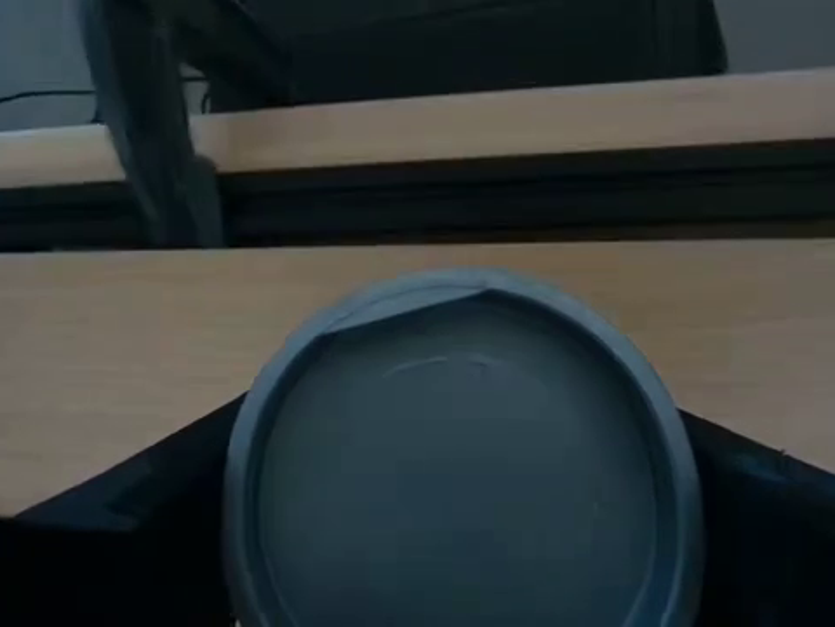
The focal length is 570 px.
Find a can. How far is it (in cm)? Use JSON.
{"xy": [461, 457], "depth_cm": 8.0}
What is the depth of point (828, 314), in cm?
12.5
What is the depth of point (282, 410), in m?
0.081
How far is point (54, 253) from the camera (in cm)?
15.4
